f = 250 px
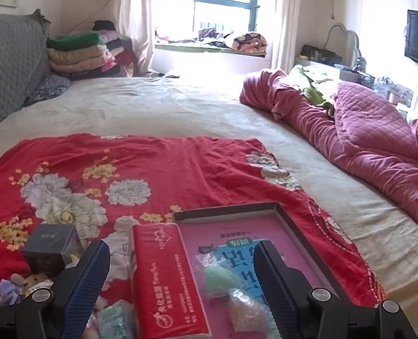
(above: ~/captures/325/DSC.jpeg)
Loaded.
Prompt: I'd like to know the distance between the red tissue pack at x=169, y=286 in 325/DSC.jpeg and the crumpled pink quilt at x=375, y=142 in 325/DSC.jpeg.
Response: 84.6 centimeters.

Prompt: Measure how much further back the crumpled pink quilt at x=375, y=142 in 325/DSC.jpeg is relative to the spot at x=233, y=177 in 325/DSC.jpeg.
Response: 13.4 centimeters.

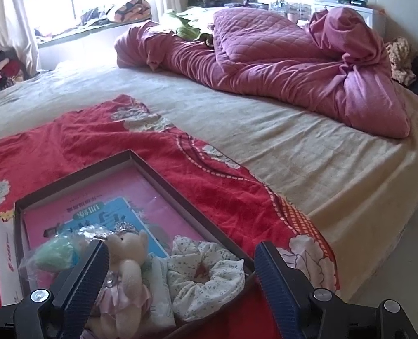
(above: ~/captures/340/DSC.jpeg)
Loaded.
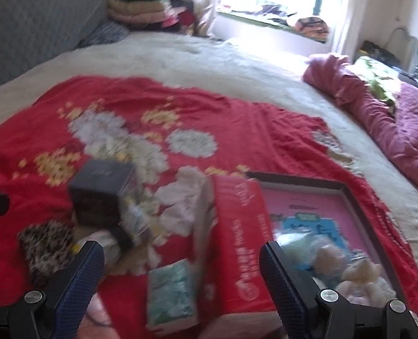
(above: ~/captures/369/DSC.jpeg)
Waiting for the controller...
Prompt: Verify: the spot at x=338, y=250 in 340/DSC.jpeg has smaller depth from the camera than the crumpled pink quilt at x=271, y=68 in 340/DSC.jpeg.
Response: Yes.

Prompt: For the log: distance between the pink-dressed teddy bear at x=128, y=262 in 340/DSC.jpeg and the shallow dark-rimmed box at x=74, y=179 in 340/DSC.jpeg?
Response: 24.5 centimeters.

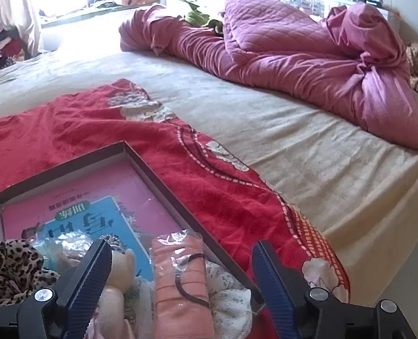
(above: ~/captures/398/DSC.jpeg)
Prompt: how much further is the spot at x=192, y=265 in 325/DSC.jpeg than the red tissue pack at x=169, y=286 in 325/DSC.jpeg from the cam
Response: 13.1 centimeters.

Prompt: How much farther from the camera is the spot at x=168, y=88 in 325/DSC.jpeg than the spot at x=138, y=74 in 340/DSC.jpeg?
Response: 53.6 centimeters.

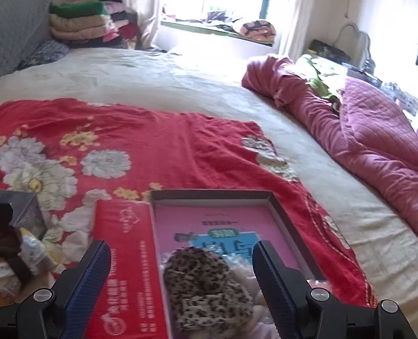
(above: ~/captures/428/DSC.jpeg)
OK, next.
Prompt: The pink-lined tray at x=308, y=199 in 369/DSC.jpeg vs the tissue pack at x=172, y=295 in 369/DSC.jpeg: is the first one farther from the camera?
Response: Yes.

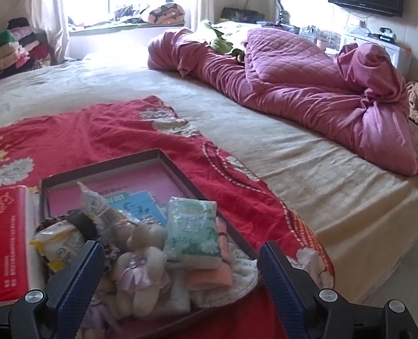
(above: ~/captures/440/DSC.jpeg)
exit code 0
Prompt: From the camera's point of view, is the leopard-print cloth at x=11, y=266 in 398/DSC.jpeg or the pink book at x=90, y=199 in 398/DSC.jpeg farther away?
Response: The pink book.

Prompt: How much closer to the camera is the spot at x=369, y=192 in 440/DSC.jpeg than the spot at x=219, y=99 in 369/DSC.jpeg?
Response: 29.8 centimeters.

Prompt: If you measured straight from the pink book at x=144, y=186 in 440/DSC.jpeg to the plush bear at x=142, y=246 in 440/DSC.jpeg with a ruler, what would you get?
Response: 18.2 centimeters.

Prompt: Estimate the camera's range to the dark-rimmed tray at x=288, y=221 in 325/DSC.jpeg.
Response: 49.1 centimeters.

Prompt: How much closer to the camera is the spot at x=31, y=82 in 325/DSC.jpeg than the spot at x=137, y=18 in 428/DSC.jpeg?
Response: 99.1 centimeters.

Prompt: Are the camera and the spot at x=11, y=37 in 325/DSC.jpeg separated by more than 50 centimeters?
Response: Yes.

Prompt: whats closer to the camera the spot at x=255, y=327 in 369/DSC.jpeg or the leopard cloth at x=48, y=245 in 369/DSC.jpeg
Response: The spot at x=255, y=327 in 369/DSC.jpeg.

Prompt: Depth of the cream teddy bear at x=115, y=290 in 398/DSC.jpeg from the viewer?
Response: 15.6 centimeters.

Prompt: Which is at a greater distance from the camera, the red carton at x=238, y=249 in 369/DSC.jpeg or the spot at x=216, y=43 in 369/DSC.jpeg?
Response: The spot at x=216, y=43 in 369/DSC.jpeg.

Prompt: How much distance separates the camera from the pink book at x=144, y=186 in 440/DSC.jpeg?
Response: 41.6 centimeters.

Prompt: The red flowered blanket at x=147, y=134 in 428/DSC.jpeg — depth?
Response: 63.0 centimeters.

